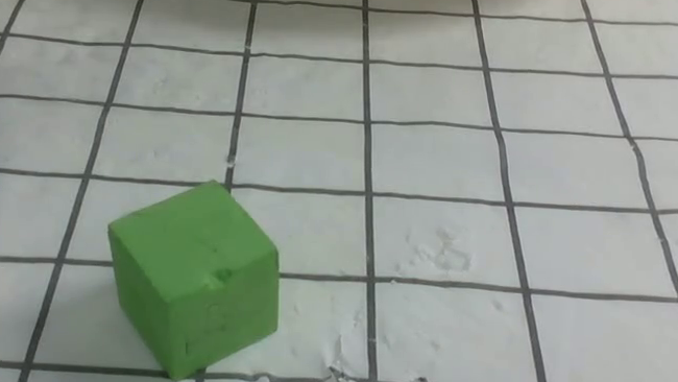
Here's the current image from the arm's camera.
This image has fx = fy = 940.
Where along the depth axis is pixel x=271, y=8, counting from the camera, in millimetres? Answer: About 410 millimetres
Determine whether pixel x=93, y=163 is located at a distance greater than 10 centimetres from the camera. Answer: Yep
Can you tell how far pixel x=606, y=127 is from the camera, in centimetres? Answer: About 36.1 centimetres
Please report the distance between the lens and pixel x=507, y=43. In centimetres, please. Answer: About 40.0 centimetres
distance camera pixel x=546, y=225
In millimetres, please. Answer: About 318 millimetres
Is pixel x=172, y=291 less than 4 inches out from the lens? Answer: Nope
